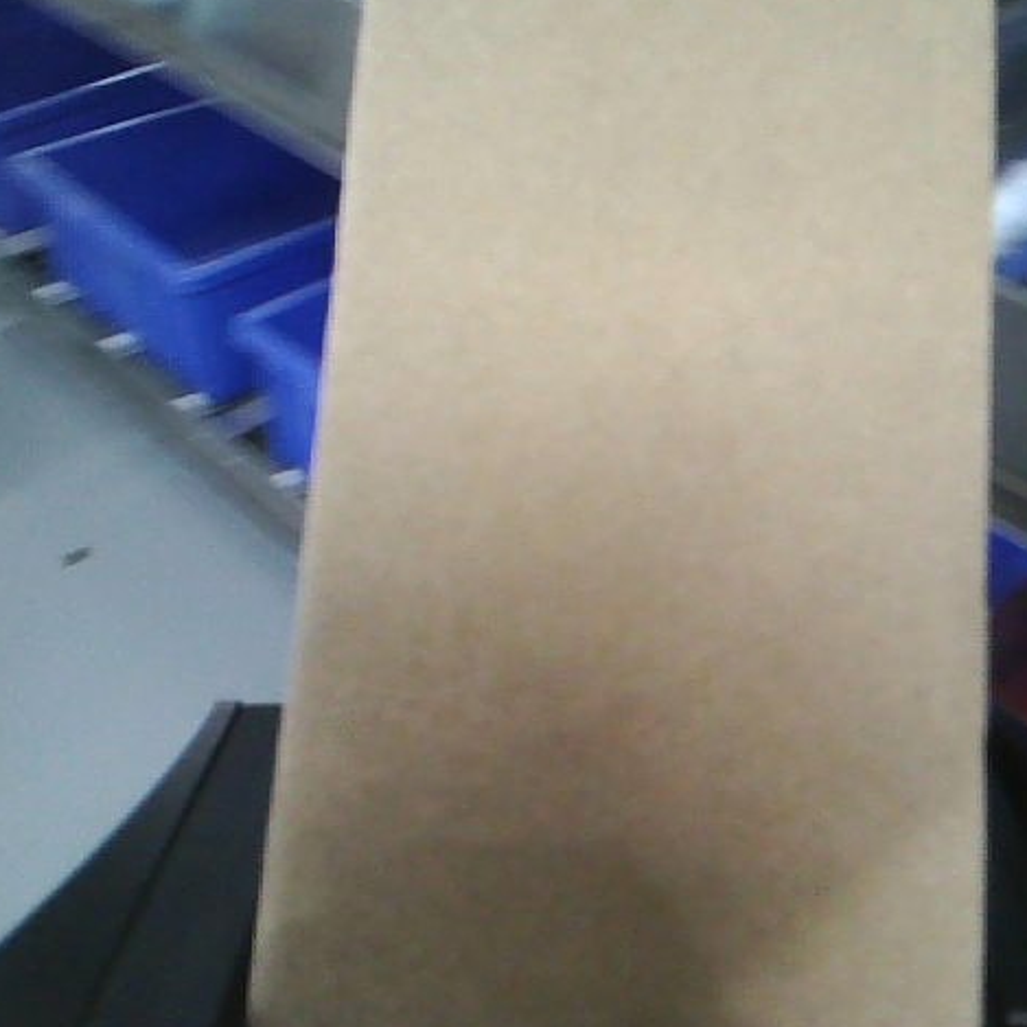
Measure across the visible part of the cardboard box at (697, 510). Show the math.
True span ≈ 5.3 cm
Endpoints: (309, 506), (985, 514)
Apparent span = sqrt((985 - 309)^2 + (514 - 506)^2) = 676 px
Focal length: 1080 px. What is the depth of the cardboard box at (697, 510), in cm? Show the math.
Distance = focal length * true span / apparent span = 1080 * 5.3 / 676 = 8.5 cm
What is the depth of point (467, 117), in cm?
8.8
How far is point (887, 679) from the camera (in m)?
0.084
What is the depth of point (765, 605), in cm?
8.3
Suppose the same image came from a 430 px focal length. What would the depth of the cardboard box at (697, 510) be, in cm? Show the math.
Distance = focal length * true span / apparent span = 430 * 5.3 / 676 = 3.4 cm
